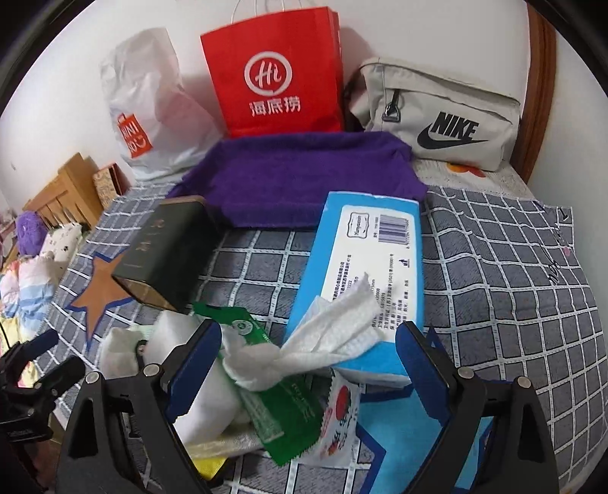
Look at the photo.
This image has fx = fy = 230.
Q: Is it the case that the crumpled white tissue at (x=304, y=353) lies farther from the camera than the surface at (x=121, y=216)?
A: no
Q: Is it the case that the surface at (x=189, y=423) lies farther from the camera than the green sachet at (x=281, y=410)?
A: no
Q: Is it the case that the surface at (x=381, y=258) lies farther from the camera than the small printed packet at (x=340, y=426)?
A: yes
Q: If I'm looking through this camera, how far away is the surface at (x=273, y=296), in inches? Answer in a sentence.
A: The surface at (x=273, y=296) has a depth from the camera of 8.6 inches.
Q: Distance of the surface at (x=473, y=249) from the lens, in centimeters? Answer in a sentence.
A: The distance between the lens and the surface at (x=473, y=249) is 21.5 centimeters.
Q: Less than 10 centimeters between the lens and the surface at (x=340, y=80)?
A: no
